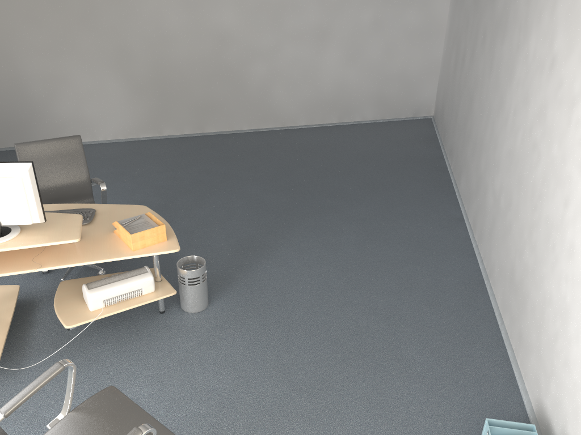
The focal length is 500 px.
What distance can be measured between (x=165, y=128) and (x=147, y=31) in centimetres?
135

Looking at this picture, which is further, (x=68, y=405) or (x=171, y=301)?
(x=171, y=301)

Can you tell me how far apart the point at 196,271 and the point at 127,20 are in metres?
4.45

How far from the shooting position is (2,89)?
647 cm

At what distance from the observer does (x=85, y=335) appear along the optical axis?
3469 millimetres

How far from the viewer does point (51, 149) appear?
3.96m

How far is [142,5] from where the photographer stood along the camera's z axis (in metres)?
6.54

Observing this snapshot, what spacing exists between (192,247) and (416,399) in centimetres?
241

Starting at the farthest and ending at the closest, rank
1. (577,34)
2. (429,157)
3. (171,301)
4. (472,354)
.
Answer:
1. (429,157)
2. (171,301)
3. (472,354)
4. (577,34)

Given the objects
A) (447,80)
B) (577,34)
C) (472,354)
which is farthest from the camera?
(447,80)

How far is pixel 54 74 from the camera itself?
6574mm

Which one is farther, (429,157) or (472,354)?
(429,157)

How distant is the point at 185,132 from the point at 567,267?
231 inches

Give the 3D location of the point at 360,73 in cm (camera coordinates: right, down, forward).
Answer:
(110, -226, 787)

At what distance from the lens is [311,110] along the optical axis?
7.90 m

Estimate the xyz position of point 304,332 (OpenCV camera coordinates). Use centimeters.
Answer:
(10, 81, 354)

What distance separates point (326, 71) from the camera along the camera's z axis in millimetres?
7684

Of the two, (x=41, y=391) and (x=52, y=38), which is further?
(x=52, y=38)

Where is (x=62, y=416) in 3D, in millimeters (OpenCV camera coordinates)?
(-1001, 874, 2211)

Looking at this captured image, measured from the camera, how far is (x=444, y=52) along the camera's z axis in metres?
7.93

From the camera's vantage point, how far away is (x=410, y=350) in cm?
339

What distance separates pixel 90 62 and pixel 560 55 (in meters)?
5.71

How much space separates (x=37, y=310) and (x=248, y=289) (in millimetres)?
1560
